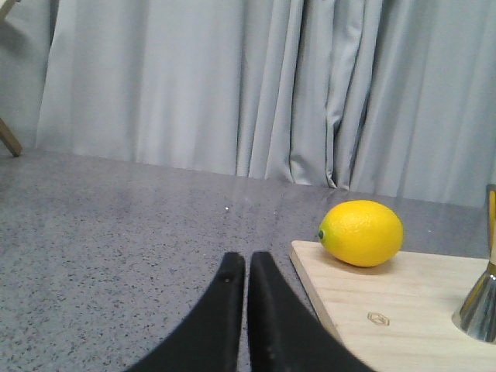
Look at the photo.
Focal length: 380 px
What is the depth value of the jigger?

Close to 303 millimetres.

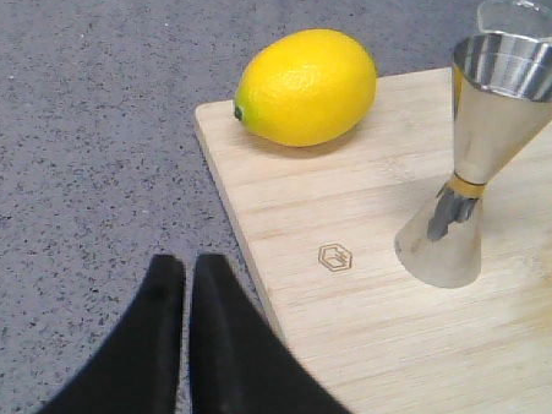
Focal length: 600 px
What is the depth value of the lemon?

Close to 332 millimetres.

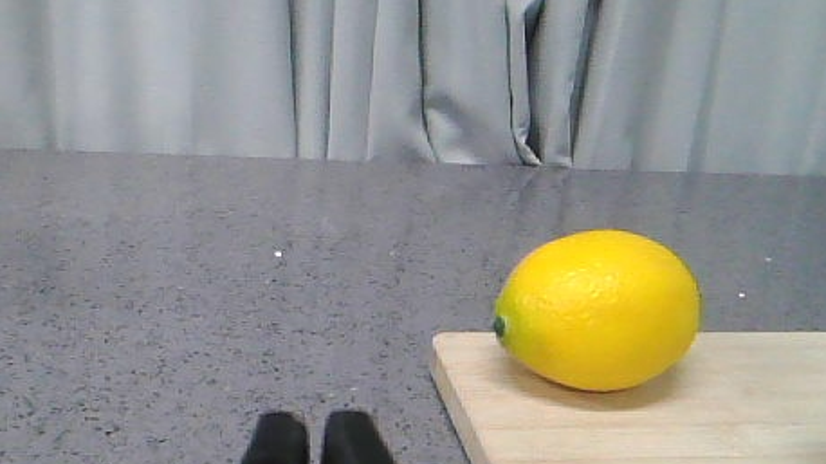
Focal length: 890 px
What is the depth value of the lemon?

Close to 350 millimetres.

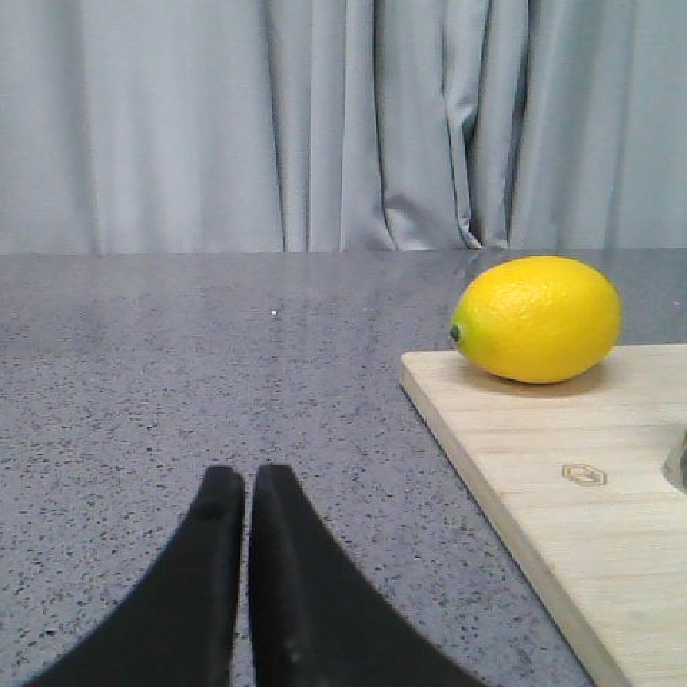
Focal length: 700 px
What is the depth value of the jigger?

Close to 281 millimetres.

